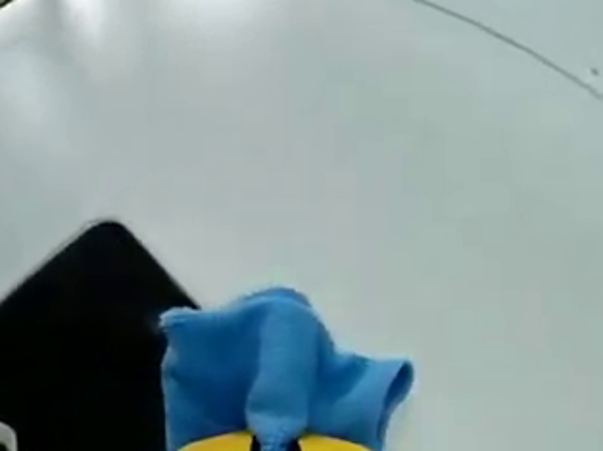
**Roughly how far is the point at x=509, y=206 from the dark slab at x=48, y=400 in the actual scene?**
226 mm

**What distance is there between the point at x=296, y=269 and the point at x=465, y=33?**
246 mm

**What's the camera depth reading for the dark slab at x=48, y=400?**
130 mm

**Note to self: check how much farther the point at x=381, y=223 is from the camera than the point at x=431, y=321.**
26 mm

